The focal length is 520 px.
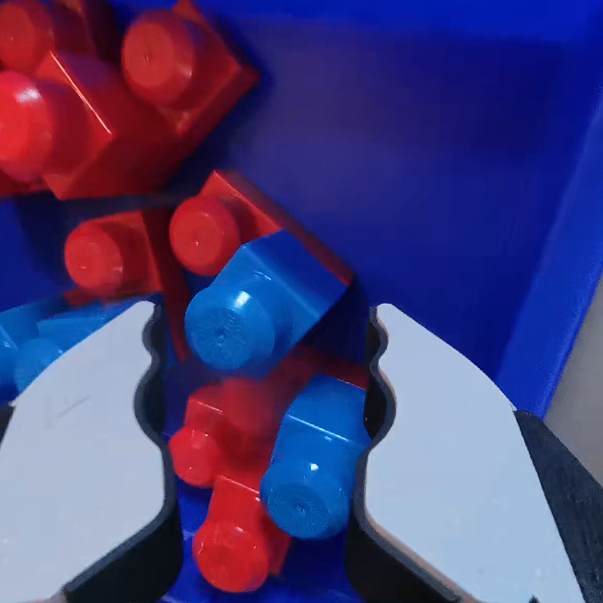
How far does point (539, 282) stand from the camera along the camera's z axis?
139 mm

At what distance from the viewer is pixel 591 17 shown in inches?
5.78

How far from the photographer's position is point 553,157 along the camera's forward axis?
15.9 centimetres

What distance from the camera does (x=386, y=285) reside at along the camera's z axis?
0.198 metres

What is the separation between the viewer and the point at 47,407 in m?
0.087

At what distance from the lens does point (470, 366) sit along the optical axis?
0.345 ft

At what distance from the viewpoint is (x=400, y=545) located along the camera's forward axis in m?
0.067

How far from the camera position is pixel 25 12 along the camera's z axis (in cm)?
17.2
